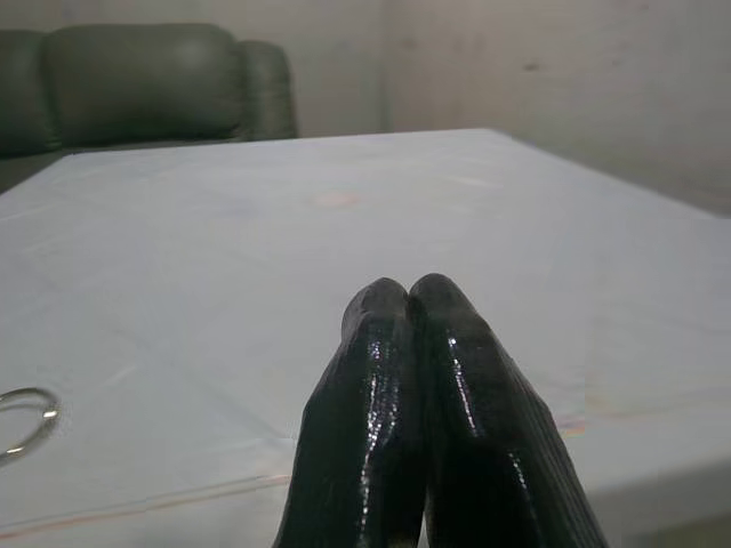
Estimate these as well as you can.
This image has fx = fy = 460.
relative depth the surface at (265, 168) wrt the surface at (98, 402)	0.594 m
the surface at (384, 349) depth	0.068 m
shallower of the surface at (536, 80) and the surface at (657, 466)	the surface at (657, 466)
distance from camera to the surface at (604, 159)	0.813 m
